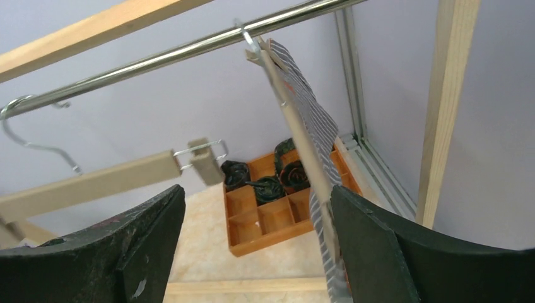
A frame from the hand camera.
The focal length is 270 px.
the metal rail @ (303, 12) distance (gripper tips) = 10.7 cm.
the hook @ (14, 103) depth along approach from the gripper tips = 10.0 cm.
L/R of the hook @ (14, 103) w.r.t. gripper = Left.
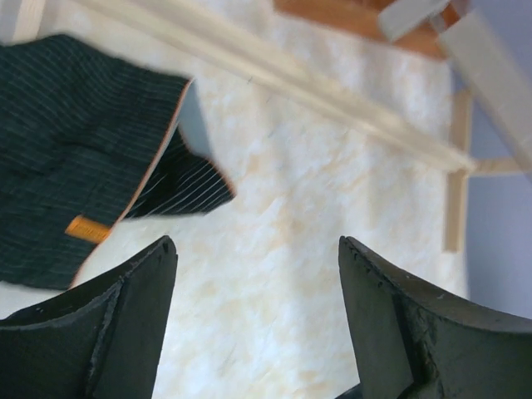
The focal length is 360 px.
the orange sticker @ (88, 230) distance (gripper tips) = 13.7 cm.
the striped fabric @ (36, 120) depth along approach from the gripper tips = 8.6 cm.
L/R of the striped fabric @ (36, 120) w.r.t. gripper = Left.
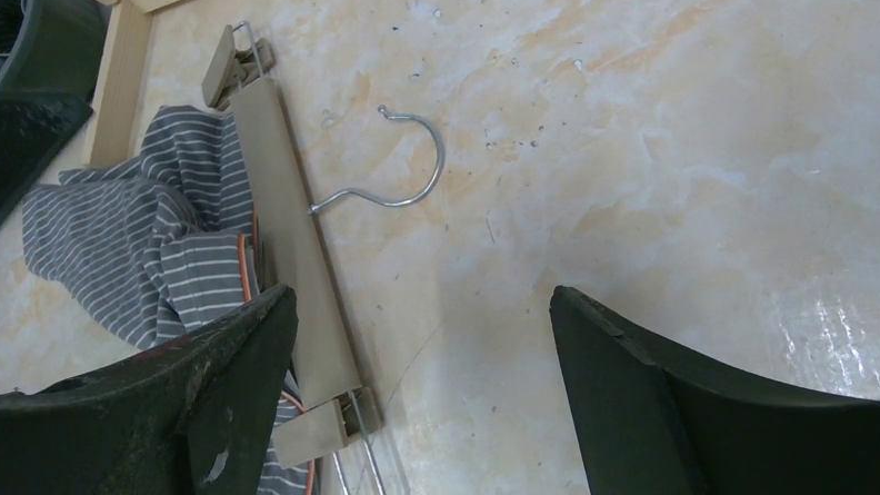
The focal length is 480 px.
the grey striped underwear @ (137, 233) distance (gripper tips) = 22.6 cm.
